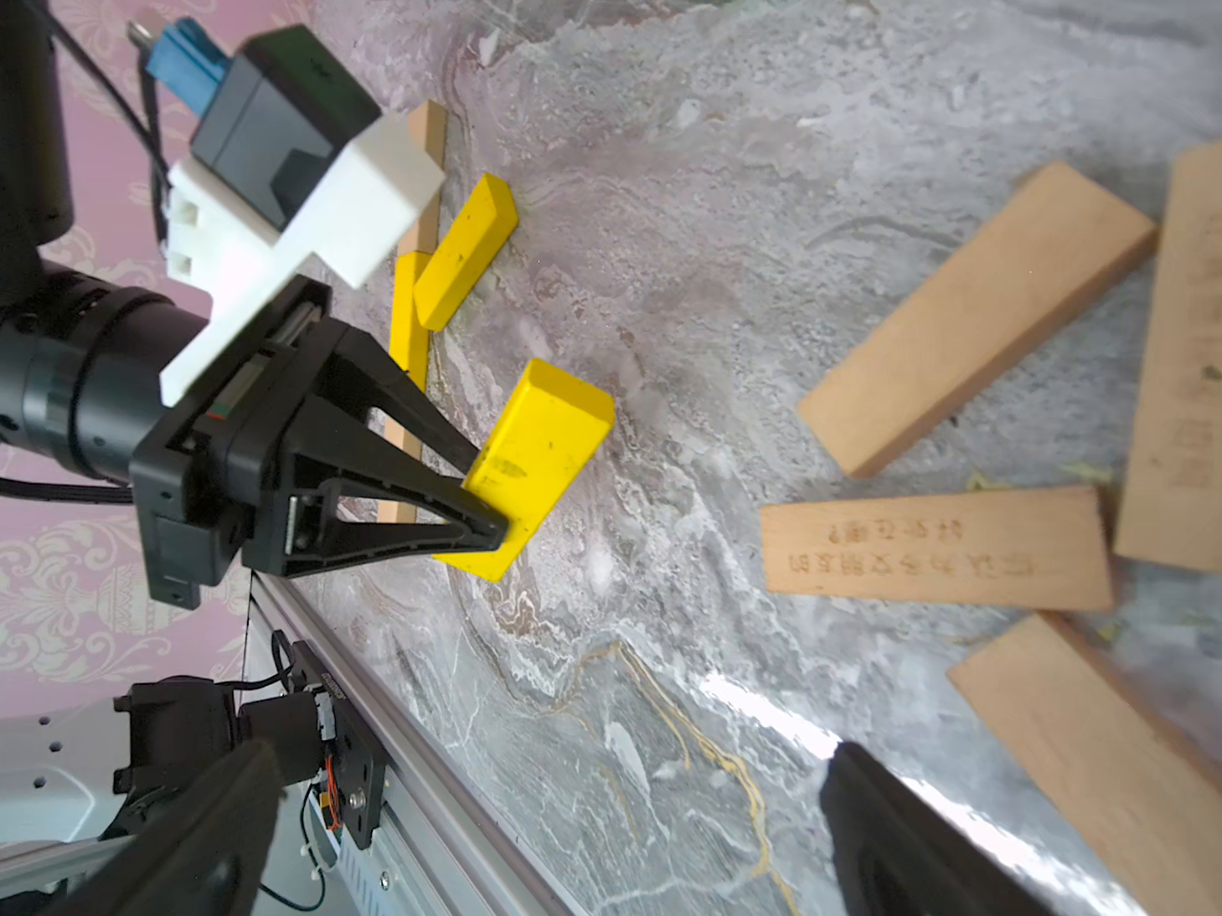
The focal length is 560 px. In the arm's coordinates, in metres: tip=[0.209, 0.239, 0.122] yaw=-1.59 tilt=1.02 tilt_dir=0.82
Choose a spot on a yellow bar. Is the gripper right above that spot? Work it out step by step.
Yellow bar: at (556, 421)
Where the gripper would land: (840, 680)
Offset right in the image ≈ -0.051 m
Offset up in the image ≈ 0.071 m
Image right, in the arm's axes = (cos(yaw), sin(yaw)) = (cos(-1.59), sin(-1.59)) = (-0.019, -1.000)
Image up, in the arm's axes = (-sin(yaw), cos(yaw)) = (1.000, -0.019)
Move = offset right × image right + offset up × image up = -0.051 × (-0.019, -1.000) + 0.071 × (1.000, -0.019) = (0.072, 0.050) m
Target = tip + move = (0.209, 0.239) + (0.072, 0.050) = (0.281, 0.289) m
Distance to move = √(0.072² + 0.050²) = 0.088 m
Lined up (within 0.02 m)? 0.088 ≥ 0.02, so no
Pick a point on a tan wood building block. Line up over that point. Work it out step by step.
Tan wood building block: at (1064, 240)
Where the gripper would land: (840, 680)
Offset right in the image ≈ 0.060 m
Offset up in the image ≈ 0.097 m
Image right, in the arm's axes = (cos(yaw), sin(yaw)) = (cos(-1.59), sin(-1.59)) = (-0.019, -1.000)
Image up, in the arm's axes = (-sin(yaw), cos(yaw)) = (1.000, -0.019)
Move = offset right × image right + offset up × image up = 0.060 × (-0.019, -1.000) + 0.097 × (1.000, -0.019) = (0.096, -0.062) m
Target = tip + move = (0.209, 0.239) + (0.096, -0.062) = (0.305, 0.177) m
Distance to move = √(0.096² + (-0.062)²) = 0.114 m
Lined up before moving (within 0.02 m)? 0.114 ≥ 0.02, so no
